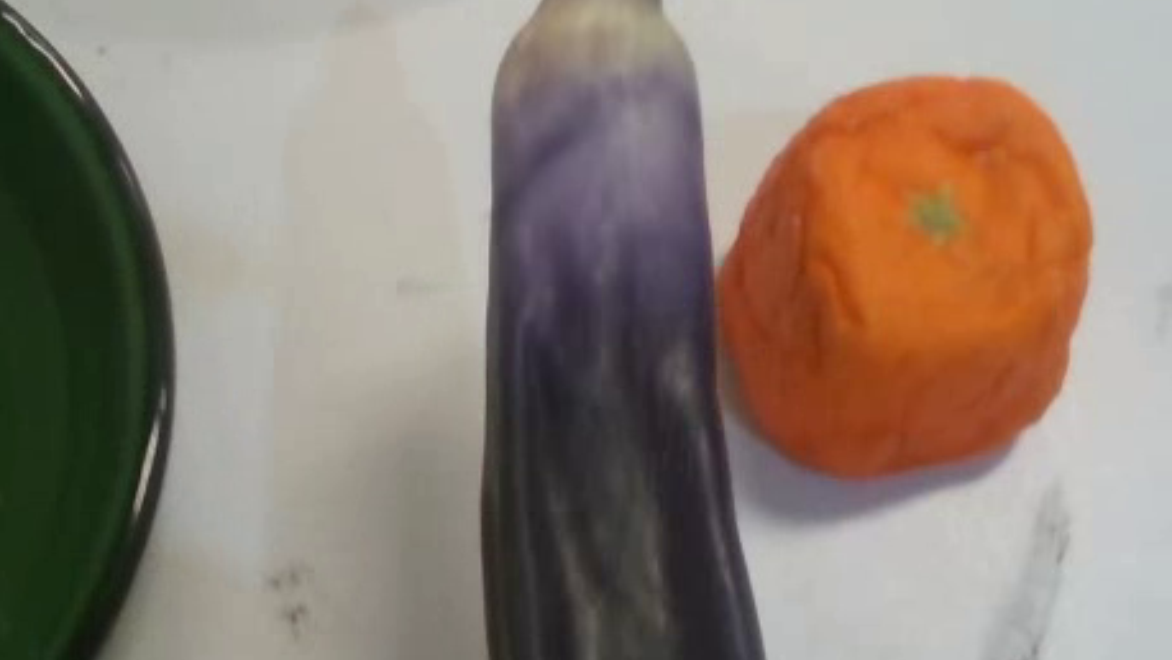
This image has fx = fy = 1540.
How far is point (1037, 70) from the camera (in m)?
0.317
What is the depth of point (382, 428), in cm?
29.8
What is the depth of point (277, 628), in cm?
28.6
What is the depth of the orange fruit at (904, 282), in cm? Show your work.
Physical span ≈ 7.0 cm
Opposite edges: (904, 78), (904, 477)
Apparent span = 477 - 78 = 399 px
Distance from the camera = focal length × physical span / apparent span = 1540 × 7.0 / 399 = 27.0 cm
